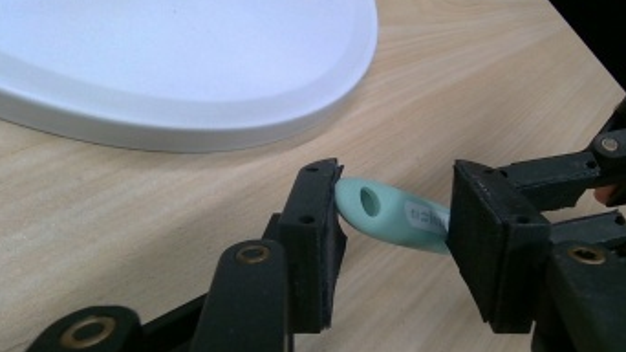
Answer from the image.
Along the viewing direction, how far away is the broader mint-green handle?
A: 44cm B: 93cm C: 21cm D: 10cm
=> D
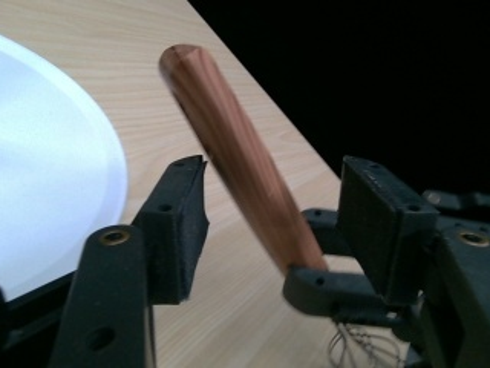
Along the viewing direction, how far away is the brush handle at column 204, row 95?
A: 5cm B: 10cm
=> B
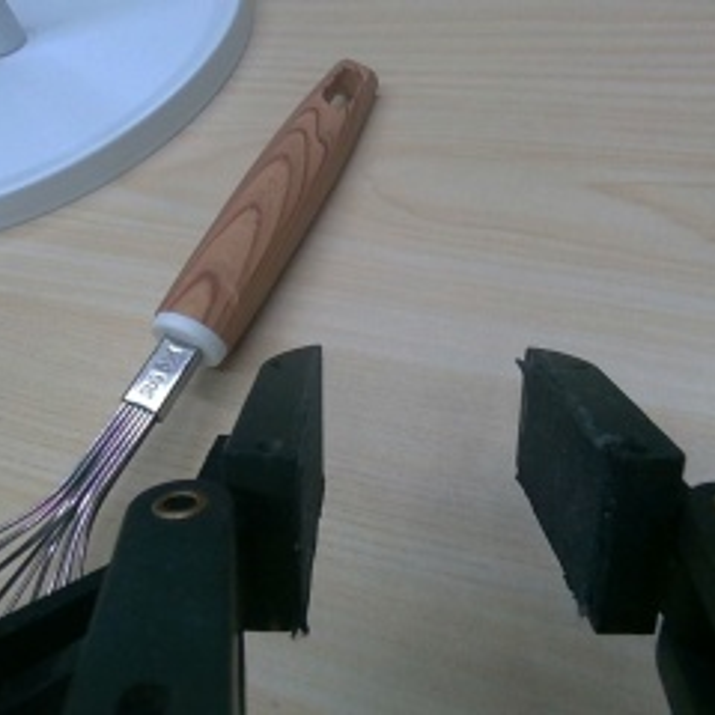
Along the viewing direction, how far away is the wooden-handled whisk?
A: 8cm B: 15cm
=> B
